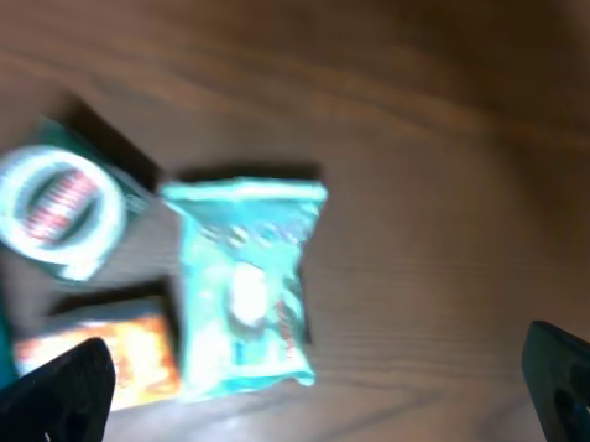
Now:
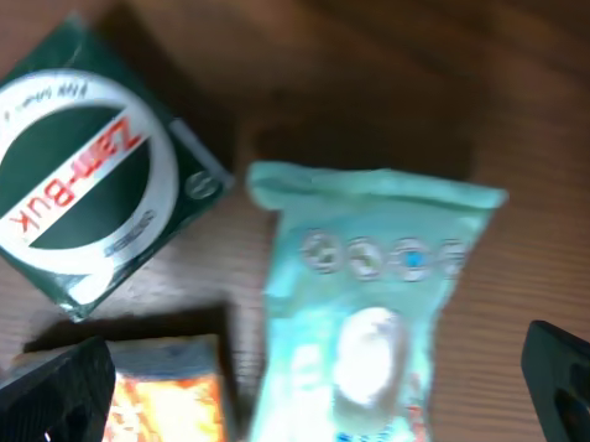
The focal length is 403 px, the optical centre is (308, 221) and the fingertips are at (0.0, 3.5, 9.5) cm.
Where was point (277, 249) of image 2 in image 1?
[185, 238]
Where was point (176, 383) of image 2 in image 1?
[135, 322]
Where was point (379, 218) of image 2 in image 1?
[245, 211]
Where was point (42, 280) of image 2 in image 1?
[50, 269]
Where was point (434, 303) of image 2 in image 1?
[288, 260]
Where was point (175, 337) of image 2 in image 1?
[134, 298]
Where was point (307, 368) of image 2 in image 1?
[209, 305]
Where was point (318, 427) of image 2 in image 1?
[222, 341]
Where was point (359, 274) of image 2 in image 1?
[235, 247]
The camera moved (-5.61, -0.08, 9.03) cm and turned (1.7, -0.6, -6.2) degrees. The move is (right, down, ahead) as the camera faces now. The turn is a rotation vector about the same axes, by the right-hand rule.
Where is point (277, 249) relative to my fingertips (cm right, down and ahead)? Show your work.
In image 1: (185, 238)
Lens distortion: small
With the camera's turn undone = (185, 238) rotated by (-1.7, 0.6, 6.2) degrees = (188, 237)
Disparity in x = 188 - 277 = -89 px
Pixels from centre = 188 - 308 = -120 px
Depth = (focal length * move right - pixels from centre * move ahead) / disparity = (403 * (-5.61) - (-120) * 9.03) / (-89) = (-2260.83 - (-1083.6)) / (-89) = -1177.23 / (-89) = 13.2 cm
Right of the camera = (x - centre x) * depth / focal length = (277 - 308) * 13.2 / 403 = -1.0 cm
Down from the camera = (y - centre y) * depth / focal length = (249 - 221) * 13.2 / 403 = 0.9 cm
Offset = (right, down, depth) - fingertips = (-1.0, 0.9, 13.2) - (0.0, 3.5, 9.5) = (-1.0, -2.6, 3.7) cm
Would the fingertips close on that exact spot? no
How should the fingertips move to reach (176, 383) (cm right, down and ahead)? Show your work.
In image 1: (135, 322)
Lens distortion: small
With the camera's turn undone = (135, 322) rotated by (-1.7, 0.6, 6.2) degrees = (128, 315)
Disparity in y = 315 - 383 = -68 px
Pixels from centre = 315 - 221 = 94 px
Depth = (focal length * move down - pixels from centre * move ahead) / disparity = (403 * (-0.08) - 94 * 9.03) / (-68) = (-32.24 - 848.82) / (-68) = -881.06 / (-68) = 13.0 cm
Right of the camera = (x - centre x) * depth / focal length = (176 - 308) * 13.0 / 403 = -4.3 cm
Down from the camera = (y - centre y) * depth / focal length = (383 - 221) * 13.0 / 403 = 5.2 cm
Offset = (right, down, depth) - fingertips = (-4.3, 5.2, 13.0) - (0.0, 3.5, 9.5) = (-4.3, 1.7, 3.5) cm
Would the fingertips close on that exact spot? no
